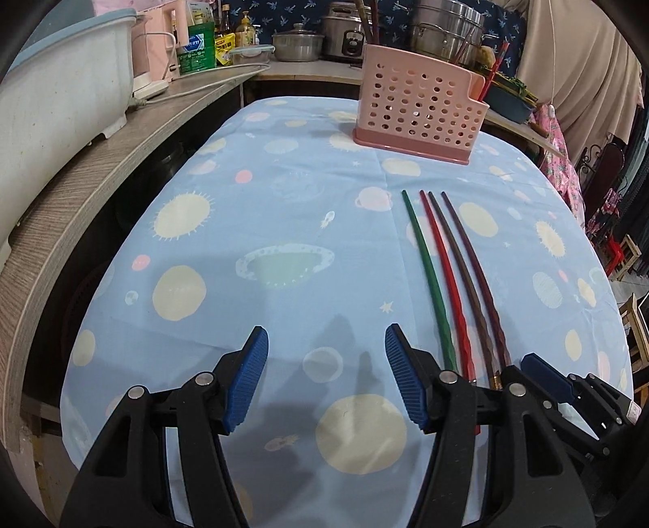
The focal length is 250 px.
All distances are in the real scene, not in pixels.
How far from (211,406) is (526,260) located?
0.985ft

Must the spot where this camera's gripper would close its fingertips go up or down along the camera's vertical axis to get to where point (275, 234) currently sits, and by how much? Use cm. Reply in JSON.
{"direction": "up", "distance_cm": 5.8}

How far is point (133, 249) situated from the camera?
0.187 m

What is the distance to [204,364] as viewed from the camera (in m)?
0.137

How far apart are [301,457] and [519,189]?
44.1 centimetres

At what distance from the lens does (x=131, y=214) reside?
1.393 feet

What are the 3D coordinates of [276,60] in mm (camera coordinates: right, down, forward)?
(-174, -729, 665)

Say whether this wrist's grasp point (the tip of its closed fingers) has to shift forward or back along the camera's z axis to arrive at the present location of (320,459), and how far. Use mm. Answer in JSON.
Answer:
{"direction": "back", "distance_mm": 21}

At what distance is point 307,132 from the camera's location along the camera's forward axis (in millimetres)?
331

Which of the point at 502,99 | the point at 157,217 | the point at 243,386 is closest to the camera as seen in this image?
the point at 243,386

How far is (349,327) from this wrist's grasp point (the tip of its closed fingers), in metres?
0.035

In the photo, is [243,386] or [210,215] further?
[210,215]

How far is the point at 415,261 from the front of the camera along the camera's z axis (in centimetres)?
19.8

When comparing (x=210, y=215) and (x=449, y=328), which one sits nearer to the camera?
(x=449, y=328)

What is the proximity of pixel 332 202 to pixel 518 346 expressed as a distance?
0.216 m

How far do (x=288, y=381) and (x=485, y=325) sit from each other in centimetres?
14.9

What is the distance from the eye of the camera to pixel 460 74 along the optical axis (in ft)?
0.693

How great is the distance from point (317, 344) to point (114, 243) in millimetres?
541

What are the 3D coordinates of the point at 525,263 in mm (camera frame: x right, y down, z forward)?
(216, 0, 207)

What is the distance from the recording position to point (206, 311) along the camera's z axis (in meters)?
0.160

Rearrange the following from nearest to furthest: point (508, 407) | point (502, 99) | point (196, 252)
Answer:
point (508, 407) < point (196, 252) < point (502, 99)

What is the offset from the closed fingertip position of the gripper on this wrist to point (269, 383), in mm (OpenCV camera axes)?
(-33, 38, 5)

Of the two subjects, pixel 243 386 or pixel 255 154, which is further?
pixel 255 154

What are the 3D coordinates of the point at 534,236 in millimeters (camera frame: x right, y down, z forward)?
(269, -34, 235)

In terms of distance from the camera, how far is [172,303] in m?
0.160

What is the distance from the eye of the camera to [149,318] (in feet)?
0.493

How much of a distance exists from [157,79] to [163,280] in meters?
0.534
